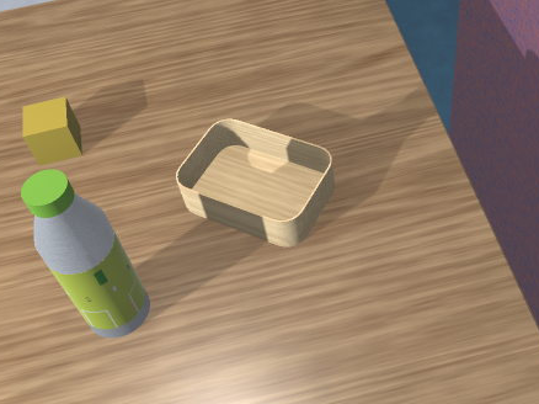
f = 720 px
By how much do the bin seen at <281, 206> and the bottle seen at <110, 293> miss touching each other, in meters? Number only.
0.081
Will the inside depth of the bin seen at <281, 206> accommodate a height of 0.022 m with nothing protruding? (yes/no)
yes
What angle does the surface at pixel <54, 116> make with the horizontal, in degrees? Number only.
0
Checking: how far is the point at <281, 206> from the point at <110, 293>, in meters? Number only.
0.173
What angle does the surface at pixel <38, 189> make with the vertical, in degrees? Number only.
90
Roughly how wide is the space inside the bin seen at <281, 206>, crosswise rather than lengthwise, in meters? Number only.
0.084
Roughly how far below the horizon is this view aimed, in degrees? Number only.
52
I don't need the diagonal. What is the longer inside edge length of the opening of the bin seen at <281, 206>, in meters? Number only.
0.119
